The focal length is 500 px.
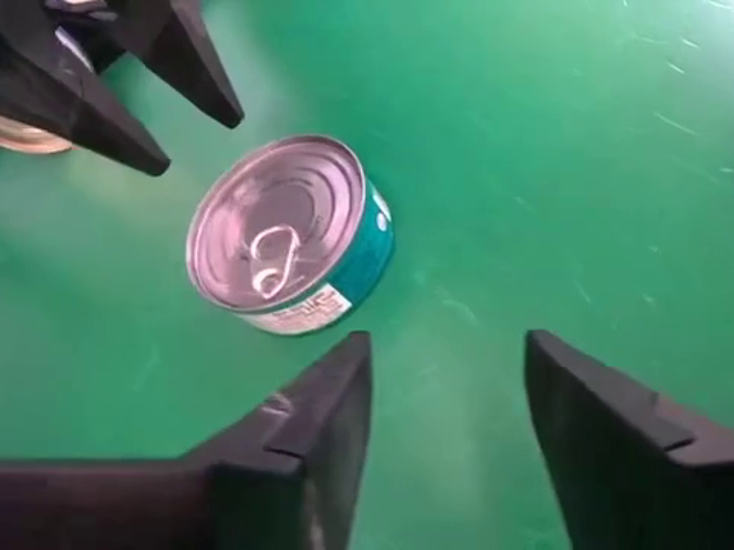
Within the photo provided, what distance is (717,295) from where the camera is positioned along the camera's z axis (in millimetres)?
157

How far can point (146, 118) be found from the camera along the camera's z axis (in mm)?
362

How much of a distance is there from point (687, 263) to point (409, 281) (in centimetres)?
10.5

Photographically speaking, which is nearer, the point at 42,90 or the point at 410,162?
the point at 42,90

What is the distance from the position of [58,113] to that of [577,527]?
0.209 meters

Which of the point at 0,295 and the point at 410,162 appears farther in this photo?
the point at 0,295

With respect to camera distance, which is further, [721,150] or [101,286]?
[101,286]

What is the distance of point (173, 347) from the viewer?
0.813ft

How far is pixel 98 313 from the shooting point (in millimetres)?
282

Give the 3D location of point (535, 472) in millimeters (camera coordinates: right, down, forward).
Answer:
(55, 64, 156)

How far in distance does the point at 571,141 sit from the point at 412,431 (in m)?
0.139

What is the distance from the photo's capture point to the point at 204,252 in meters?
0.215

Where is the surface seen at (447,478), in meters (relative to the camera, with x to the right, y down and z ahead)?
(0.027, 0.069, 0.167)

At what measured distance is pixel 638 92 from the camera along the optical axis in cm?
20.5

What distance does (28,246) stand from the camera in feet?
1.125

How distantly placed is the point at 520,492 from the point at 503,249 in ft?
0.298

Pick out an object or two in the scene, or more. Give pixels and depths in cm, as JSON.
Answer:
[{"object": "can", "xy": [285, 229], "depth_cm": 20.5}]

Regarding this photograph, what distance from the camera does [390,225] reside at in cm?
22.0
